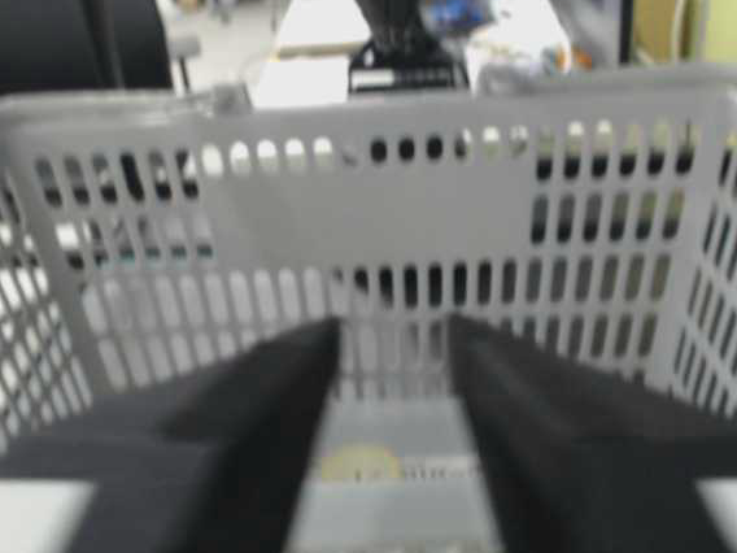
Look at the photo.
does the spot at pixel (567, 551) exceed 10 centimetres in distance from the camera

nope

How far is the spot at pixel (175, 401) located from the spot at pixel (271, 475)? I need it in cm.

1.4 centimetres

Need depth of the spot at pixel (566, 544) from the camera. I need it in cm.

7.8 centimetres

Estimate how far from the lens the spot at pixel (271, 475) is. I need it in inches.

3.2 inches

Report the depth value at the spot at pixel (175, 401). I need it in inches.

3.4 inches

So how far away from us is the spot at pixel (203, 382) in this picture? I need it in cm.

9.3 centimetres

